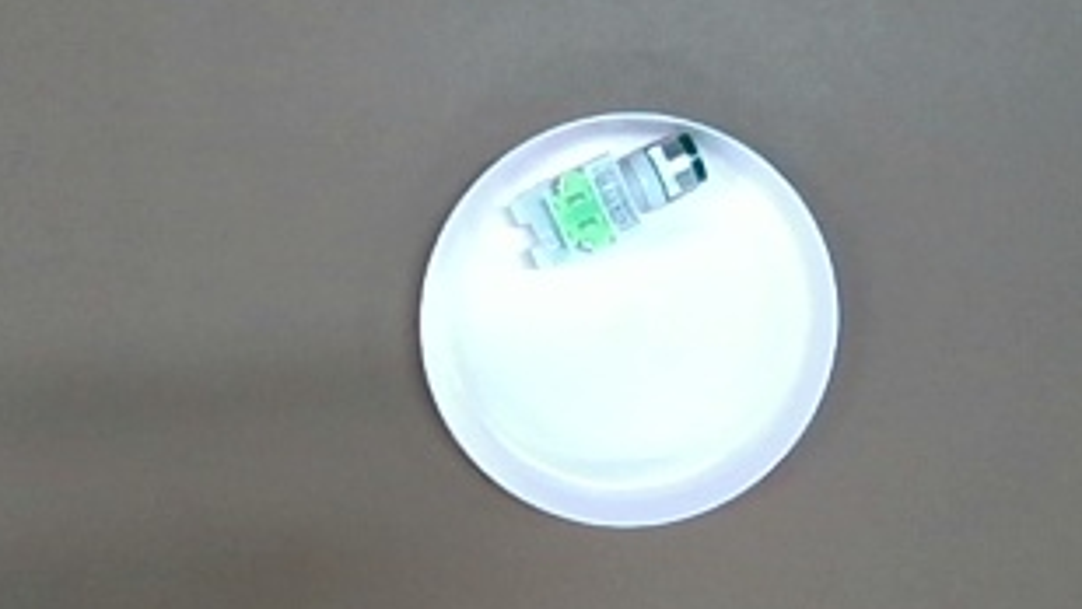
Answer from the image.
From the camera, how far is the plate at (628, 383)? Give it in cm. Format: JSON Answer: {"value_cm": 61.7}
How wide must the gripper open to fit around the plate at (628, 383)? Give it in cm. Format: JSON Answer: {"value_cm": 18.4}
